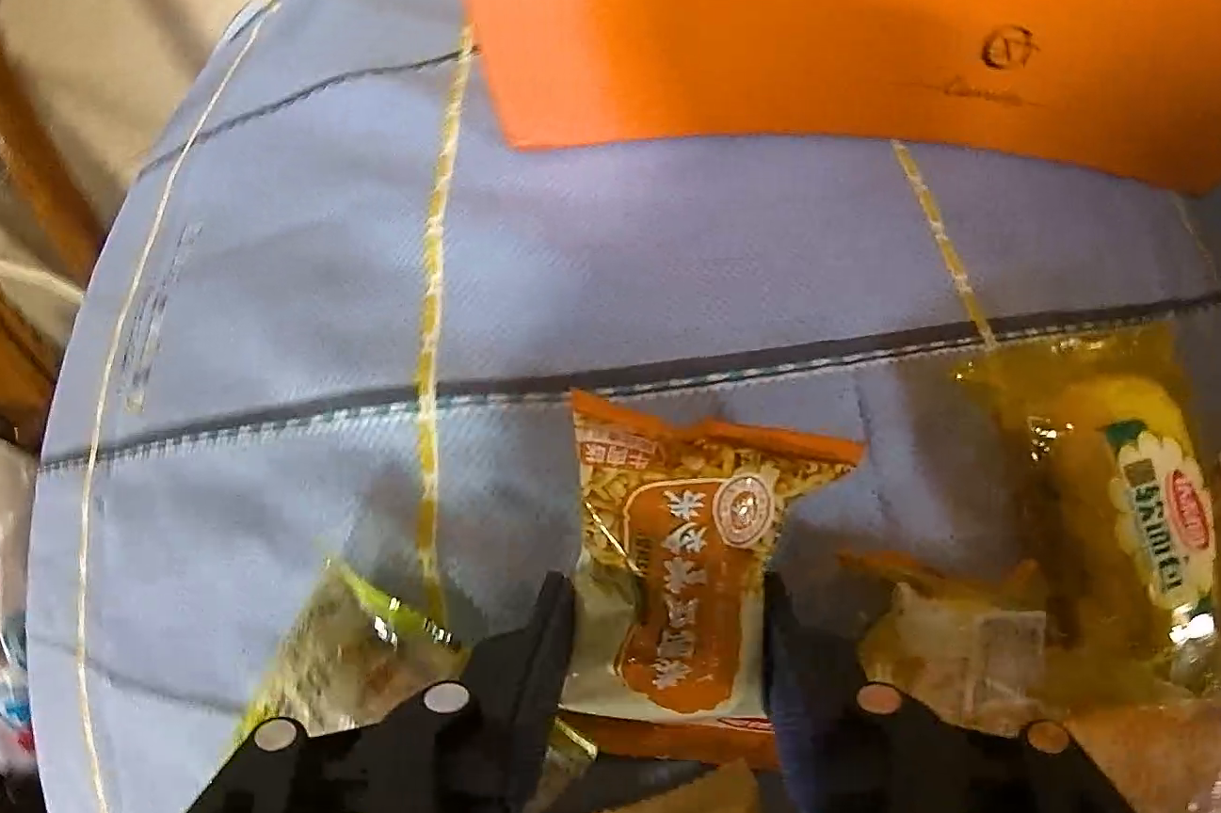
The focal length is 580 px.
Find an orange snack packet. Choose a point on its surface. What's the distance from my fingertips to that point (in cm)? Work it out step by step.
Where the fingertips would meet: at (659, 601), depth: about 13.1 cm
Orange snack packet: at (682, 509), depth: about 10.6 cm
Forward = object depth - fingertip depth = 10.6 - 13.1 = -2.5 cm
Right of the fingertips: about 0.4 cm
Down from the fingertips: about -2.4 cm
Distance = sqrt(forward^2 + right^2 + down^2) = sqrt((-2.5)^2 + 0.4^2 + (-2.4)^2) = 3.5 cm
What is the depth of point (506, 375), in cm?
14.9
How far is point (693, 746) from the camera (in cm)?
11.5
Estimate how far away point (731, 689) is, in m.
0.102
